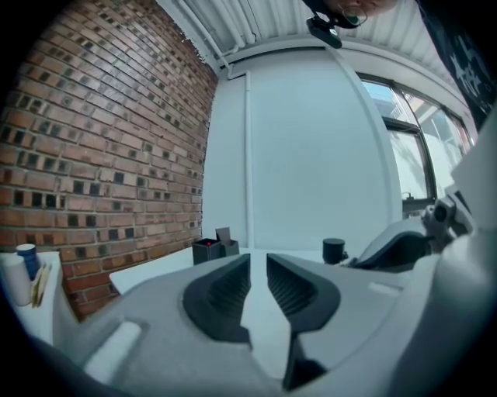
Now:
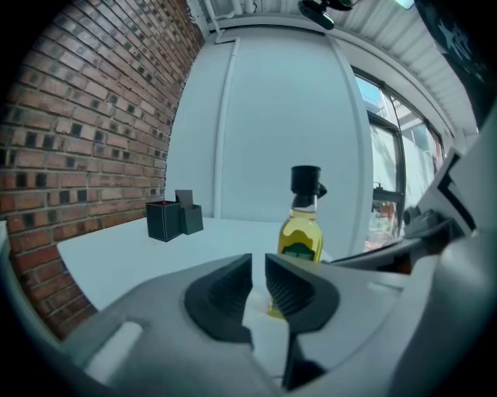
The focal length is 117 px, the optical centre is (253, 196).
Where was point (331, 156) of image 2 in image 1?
[357, 177]
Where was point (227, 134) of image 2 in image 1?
[254, 169]
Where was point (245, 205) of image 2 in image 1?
[277, 235]
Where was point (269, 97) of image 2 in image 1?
[288, 128]
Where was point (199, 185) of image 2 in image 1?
[234, 218]
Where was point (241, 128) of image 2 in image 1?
[267, 162]
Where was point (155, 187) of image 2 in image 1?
[193, 220]
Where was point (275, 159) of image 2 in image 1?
[302, 189]
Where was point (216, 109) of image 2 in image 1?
[241, 147]
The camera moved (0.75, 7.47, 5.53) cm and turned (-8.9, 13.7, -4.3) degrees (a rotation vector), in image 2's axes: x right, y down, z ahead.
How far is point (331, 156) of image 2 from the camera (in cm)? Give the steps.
Same point in image 1: (357, 177)
Lens distortion: too large to triangulate
Depth by eye ~ 57.5 cm
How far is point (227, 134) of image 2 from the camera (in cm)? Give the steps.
Same point in image 1: (254, 169)
Lens distortion: too large to triangulate
Depth by eye ~ 62.0 cm
